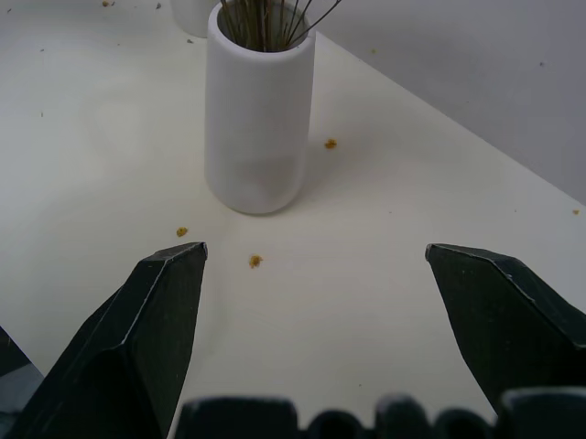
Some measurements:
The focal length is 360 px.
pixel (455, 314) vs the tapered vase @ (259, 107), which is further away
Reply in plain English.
As for pixel (455, 314) and the tapered vase @ (259, 107), the farther away is the tapered vase @ (259, 107).

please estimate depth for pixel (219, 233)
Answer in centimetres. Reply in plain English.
From the lens, pixel (219, 233) is about 26.4 centimetres away.

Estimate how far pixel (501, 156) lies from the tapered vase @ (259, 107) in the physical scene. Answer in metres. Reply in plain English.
Measured in 3D, the distance from the tapered vase @ (259, 107) to pixel (501, 156) is 0.266 metres.

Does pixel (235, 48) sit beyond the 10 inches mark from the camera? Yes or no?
no

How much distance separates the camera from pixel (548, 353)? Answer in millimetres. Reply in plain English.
Pixel (548, 353) has a depth from the camera of 61 millimetres.

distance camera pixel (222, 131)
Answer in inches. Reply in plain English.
The distance between the lens and pixel (222, 131) is 9.3 inches.

